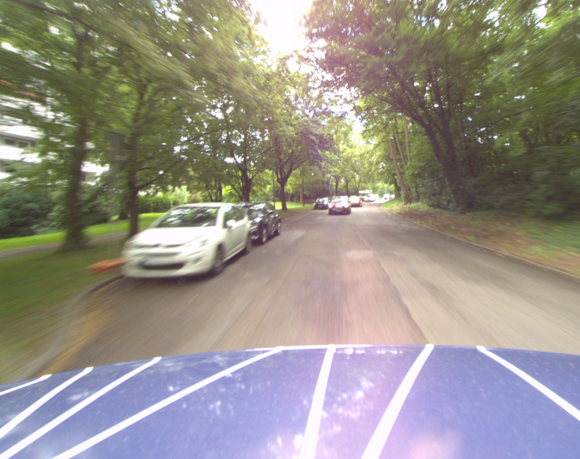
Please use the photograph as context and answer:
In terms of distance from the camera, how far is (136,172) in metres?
14.1

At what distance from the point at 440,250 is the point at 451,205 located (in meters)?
7.46

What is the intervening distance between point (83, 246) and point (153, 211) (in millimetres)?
32674

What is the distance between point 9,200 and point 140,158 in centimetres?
1915

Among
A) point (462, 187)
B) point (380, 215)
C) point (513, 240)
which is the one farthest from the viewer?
point (380, 215)

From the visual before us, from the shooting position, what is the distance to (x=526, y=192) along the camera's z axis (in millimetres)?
10887

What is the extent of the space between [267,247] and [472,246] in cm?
683

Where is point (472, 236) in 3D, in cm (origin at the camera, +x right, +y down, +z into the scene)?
(671, 27, 978)

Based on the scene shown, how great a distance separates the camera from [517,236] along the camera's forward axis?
8.21 metres

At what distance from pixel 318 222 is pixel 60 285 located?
14.6 meters

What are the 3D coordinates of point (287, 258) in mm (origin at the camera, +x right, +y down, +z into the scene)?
(16, 800, 8293)

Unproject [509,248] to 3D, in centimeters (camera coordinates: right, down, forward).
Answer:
(627, 56, 750)

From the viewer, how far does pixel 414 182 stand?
23.1 m

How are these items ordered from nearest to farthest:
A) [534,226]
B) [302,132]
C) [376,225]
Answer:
[534,226]
[376,225]
[302,132]

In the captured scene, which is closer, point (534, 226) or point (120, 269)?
point (120, 269)

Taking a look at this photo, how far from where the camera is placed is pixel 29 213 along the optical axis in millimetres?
24616

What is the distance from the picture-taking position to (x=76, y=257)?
10.3 meters

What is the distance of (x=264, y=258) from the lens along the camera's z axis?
8.71 metres

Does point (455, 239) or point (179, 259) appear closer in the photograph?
point (179, 259)

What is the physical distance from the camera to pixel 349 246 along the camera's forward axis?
9.94 metres

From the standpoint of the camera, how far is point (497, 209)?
1135 cm

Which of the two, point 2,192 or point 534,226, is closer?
point 534,226

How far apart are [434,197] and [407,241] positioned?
9713 millimetres
